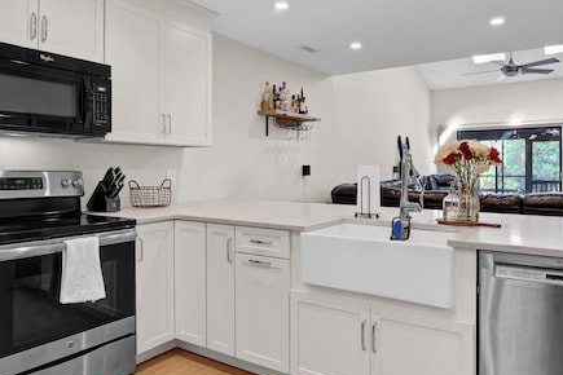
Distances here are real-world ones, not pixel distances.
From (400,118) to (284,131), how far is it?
13.8ft

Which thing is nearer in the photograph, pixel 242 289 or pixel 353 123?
pixel 242 289

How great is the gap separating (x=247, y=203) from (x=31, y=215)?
1.44 m

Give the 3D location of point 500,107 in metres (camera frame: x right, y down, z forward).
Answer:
(4.89, -1.78, 9.14)

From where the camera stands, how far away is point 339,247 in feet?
6.57

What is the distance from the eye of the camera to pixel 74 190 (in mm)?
2742

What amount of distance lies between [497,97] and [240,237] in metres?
8.73

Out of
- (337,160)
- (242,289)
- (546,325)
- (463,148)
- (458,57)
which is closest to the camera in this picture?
(546,325)

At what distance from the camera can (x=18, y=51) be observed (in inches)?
87.8

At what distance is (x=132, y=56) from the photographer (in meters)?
2.81

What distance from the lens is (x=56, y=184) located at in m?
2.66

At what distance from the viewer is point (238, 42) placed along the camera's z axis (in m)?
4.05

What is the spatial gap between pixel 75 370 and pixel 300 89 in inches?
144

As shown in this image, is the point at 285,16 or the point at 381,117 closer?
the point at 285,16

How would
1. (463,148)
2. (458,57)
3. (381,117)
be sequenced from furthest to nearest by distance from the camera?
1. (381,117)
2. (458,57)
3. (463,148)

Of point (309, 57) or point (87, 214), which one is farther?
point (309, 57)

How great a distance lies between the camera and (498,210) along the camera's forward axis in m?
3.54

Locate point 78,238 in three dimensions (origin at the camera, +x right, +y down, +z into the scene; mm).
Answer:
(-1002, 251, 2206)

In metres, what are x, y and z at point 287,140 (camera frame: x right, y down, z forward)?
(0.08, -0.54, 4.82)

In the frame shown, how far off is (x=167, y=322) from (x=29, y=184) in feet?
3.73

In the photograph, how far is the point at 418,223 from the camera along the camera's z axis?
6.88 ft

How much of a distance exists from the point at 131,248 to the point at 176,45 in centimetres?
150

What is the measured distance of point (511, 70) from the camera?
662 cm
